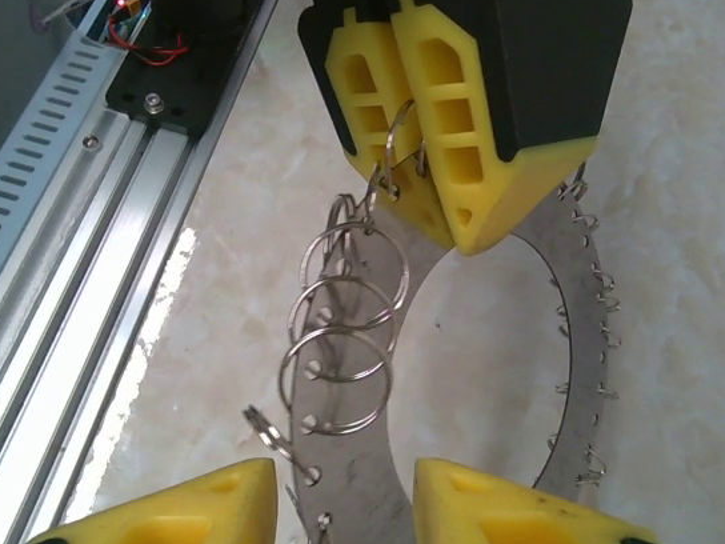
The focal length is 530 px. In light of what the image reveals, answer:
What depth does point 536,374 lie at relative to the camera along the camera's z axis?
33.3 centimetres

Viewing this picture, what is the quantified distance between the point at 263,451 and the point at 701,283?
0.32 m

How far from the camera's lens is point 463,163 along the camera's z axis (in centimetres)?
12.6

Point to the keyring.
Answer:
[577, 348]

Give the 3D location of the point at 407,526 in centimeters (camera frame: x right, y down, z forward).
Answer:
(1.1, 6.1, 12.4)

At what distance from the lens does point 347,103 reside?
5.31 inches

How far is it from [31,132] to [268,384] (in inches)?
9.20

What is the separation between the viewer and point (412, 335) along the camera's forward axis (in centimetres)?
33.1

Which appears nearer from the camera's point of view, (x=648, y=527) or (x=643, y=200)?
(x=648, y=527)

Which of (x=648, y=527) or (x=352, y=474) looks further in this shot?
(x=648, y=527)

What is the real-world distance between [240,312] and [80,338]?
0.09 meters

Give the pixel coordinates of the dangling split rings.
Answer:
[336,322]

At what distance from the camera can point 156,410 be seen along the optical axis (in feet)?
0.96

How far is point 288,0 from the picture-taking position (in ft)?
1.37

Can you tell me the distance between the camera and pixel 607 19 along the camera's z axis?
4.71 inches

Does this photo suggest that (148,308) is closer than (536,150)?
No

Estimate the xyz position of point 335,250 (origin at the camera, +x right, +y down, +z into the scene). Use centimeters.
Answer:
(-0.6, -0.5, 11.5)

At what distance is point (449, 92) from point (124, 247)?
0.893ft

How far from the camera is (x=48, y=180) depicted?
33.2 centimetres
